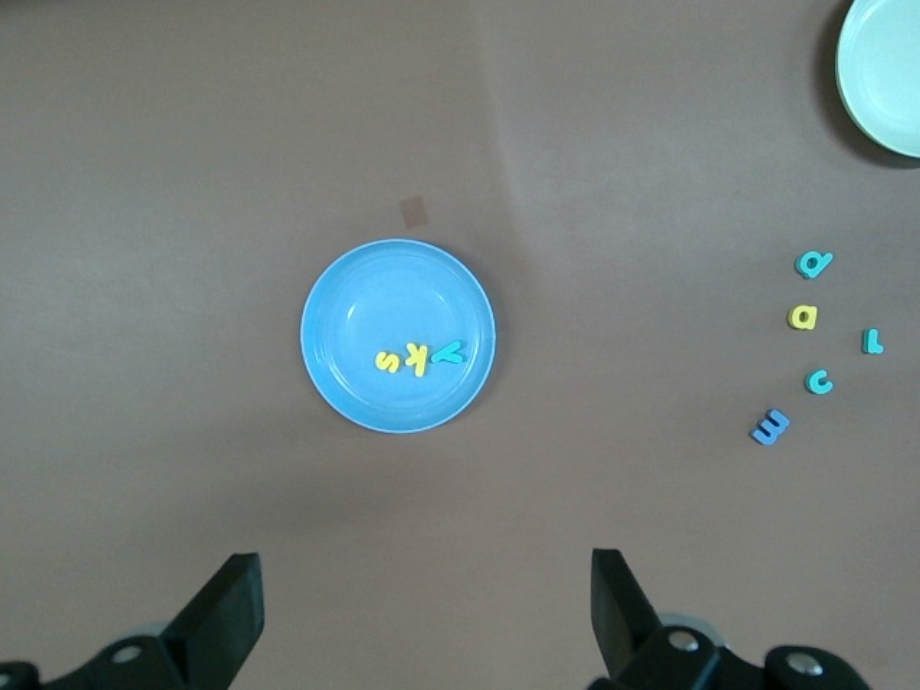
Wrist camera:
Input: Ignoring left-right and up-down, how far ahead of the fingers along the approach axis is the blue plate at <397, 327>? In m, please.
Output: Approximately 0.428 m
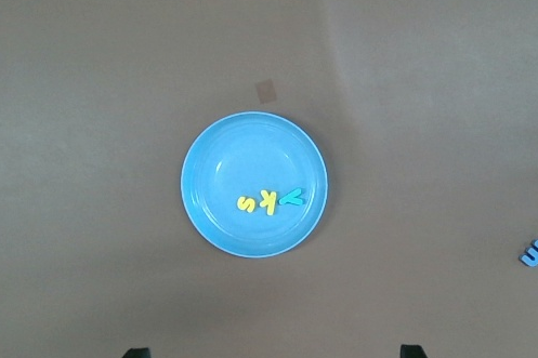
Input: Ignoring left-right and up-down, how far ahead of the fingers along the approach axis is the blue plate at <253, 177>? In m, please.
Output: Approximately 0.428 m
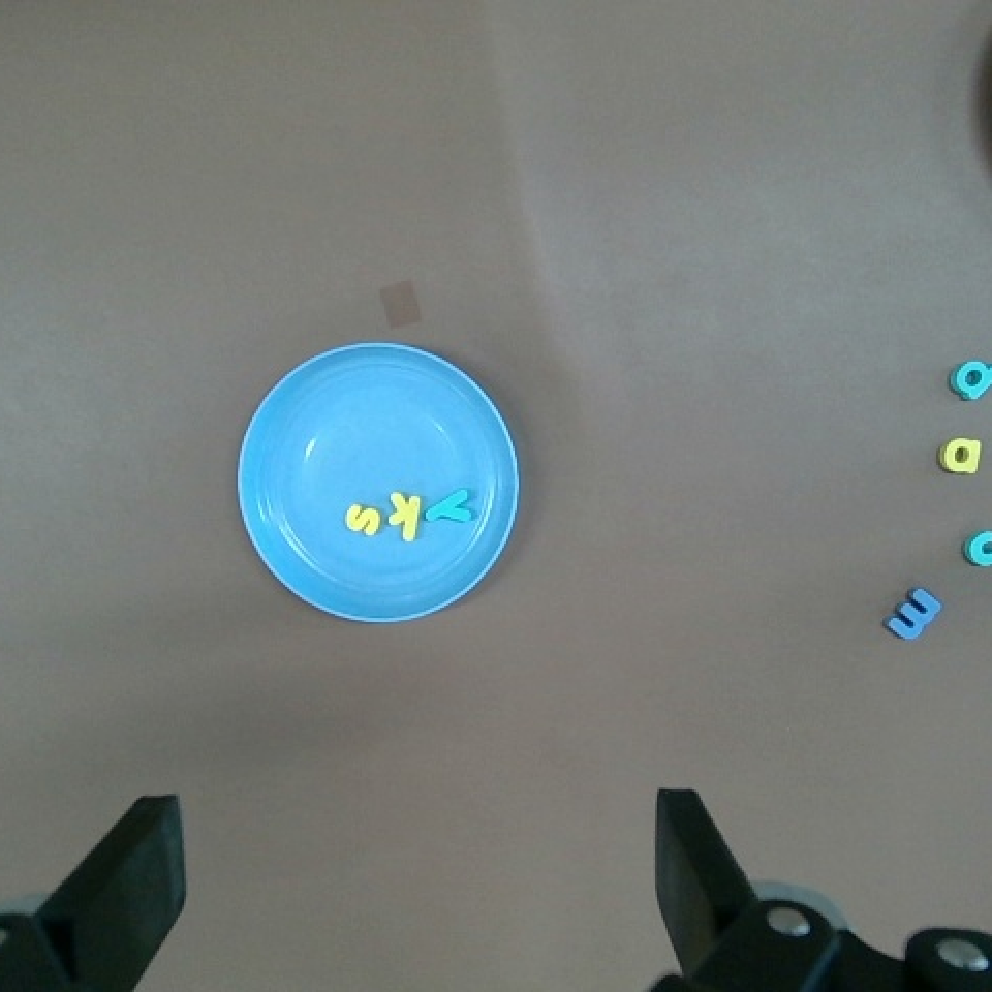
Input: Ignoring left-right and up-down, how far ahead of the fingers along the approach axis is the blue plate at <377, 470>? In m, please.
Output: Approximately 0.428 m
